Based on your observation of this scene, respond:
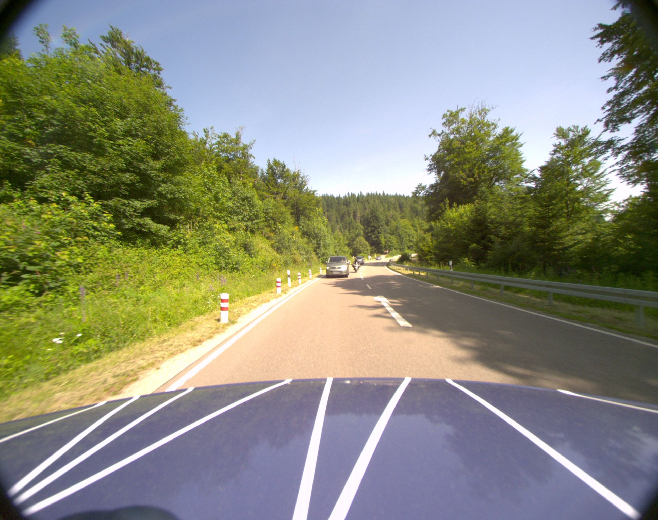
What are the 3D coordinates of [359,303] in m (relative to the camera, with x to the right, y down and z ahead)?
(1.12, 1.57, 8.78)

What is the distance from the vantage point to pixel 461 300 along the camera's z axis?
896 cm

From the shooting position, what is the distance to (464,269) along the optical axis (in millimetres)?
16113

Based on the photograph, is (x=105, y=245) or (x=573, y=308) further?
(x=105, y=245)

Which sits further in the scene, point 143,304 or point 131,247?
point 131,247

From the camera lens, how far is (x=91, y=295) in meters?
6.14

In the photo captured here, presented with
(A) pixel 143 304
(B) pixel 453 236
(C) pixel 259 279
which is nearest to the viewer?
(A) pixel 143 304

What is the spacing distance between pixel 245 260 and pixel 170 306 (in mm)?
10330

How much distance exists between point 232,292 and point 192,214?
921 centimetres

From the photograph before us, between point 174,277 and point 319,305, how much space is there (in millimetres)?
7250

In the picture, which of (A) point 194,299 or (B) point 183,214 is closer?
(A) point 194,299

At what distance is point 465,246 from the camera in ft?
75.5

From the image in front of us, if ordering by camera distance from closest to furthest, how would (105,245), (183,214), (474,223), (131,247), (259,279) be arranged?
(105,245)
(131,247)
(259,279)
(183,214)
(474,223)

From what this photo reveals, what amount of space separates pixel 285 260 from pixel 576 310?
66.6 feet

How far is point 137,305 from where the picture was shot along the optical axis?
21.9ft

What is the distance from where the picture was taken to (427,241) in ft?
112

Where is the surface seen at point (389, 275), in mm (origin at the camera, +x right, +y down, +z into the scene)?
(5585, 1236, 21907)

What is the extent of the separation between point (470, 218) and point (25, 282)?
1118 inches

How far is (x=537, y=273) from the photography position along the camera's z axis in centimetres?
1290

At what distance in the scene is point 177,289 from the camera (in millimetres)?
8311

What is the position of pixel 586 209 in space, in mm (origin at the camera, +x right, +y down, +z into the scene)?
(34687, -7151, 31239)

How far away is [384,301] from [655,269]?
45.6ft

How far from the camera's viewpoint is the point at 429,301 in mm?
8881
